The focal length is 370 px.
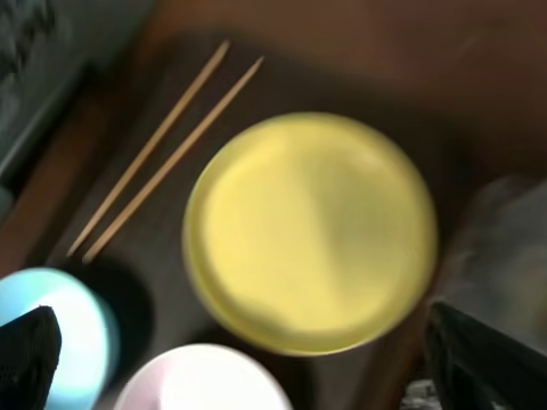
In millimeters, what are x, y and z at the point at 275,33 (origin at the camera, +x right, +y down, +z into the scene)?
(1, -171, 369)

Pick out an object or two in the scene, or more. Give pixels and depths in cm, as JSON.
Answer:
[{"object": "plate", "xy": [311, 229], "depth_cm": 31.1}]

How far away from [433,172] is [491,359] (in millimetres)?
272

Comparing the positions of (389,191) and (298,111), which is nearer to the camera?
(389,191)

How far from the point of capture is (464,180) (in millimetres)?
321

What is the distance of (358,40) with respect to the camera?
14.39 inches

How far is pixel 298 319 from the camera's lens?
290mm

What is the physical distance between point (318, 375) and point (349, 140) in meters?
0.19

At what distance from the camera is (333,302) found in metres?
0.29

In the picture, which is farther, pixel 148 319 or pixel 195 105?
pixel 195 105

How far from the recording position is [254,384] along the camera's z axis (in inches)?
9.91

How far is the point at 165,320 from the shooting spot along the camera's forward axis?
0.960ft

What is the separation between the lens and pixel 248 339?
0.29 meters

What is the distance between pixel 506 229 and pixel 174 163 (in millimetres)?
275

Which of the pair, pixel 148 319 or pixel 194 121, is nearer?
pixel 148 319

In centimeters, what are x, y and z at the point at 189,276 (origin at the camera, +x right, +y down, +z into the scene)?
(-7.0, 5.9, 30.2)

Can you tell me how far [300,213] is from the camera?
31.4 centimetres

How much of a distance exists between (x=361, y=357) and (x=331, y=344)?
2.7 cm
